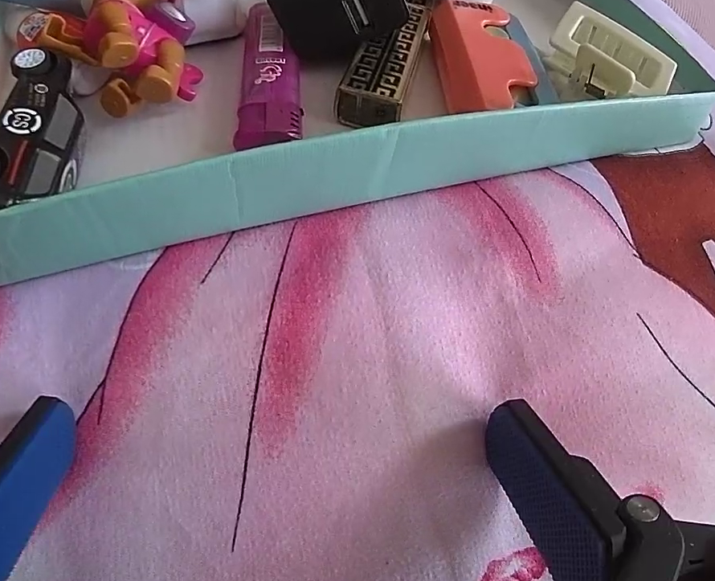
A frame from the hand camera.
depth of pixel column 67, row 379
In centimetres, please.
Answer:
About 10.3cm.
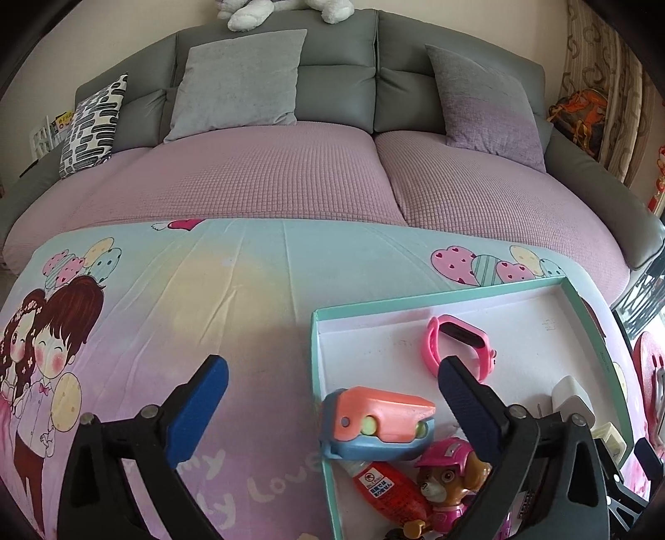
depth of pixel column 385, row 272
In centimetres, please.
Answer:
About 23.8cm.
